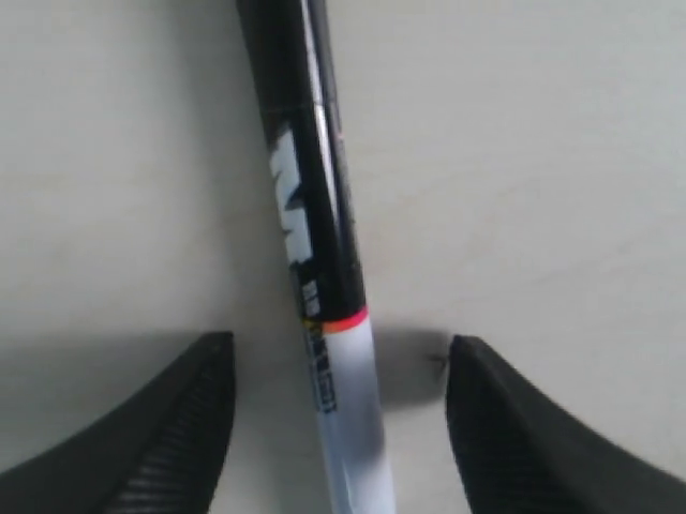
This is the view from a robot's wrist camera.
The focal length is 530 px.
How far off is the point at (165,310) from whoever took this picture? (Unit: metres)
It's 0.116 m away.
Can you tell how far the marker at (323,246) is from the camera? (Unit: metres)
Close to 0.097 m.
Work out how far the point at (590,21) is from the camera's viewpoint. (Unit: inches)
4.0 in.
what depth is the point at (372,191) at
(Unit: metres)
Somewhere near 0.110 m.
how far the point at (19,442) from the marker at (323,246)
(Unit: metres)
0.090 m or so.
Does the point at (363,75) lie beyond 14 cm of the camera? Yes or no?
No.
